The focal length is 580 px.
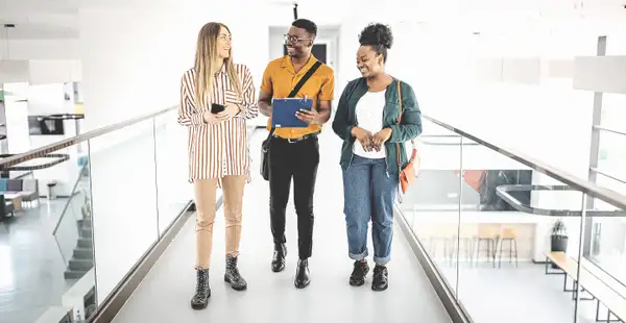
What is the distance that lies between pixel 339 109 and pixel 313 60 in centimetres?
27

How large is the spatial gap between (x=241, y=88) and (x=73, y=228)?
7.31 meters

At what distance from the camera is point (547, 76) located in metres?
15.1

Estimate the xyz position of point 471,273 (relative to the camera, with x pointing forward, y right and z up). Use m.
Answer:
(14.12, 3.82, -2.71)

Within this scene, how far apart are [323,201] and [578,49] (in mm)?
11329

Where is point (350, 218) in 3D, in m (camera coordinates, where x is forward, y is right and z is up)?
(2.91, 0.18, -0.28)

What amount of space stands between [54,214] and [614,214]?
18.6 m

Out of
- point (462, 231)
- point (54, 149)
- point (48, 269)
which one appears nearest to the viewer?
point (54, 149)

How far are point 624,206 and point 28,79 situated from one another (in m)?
10.7

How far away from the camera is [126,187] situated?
6.04 meters

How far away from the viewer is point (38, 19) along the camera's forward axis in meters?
9.41

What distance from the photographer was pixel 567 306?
496 inches

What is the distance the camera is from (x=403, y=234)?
403 centimetres

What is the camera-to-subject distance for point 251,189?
5695mm

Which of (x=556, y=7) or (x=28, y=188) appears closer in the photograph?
(x=556, y=7)

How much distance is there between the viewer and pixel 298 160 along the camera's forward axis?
288cm

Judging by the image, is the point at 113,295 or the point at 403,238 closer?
the point at 113,295

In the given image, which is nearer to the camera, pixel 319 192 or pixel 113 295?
pixel 113 295

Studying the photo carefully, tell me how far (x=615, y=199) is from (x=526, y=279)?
15.5 metres

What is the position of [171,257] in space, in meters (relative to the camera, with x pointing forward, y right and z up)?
(3.51, -0.85, -0.58)

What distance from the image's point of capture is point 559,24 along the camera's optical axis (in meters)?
10.8

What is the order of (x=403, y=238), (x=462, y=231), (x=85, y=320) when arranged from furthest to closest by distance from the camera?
(x=403, y=238)
(x=462, y=231)
(x=85, y=320)

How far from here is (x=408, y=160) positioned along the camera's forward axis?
287 cm
